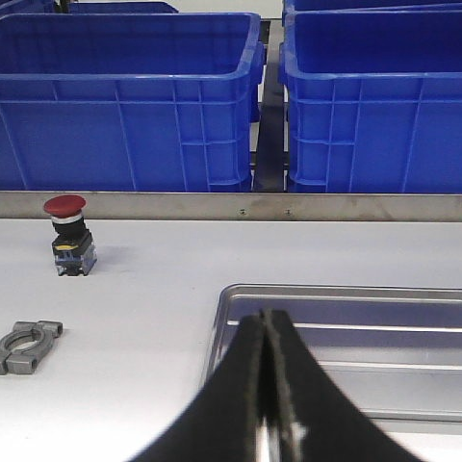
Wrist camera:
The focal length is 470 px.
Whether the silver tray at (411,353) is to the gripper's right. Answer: Yes
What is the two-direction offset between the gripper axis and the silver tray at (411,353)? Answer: 0.117 m right, 0.158 m down
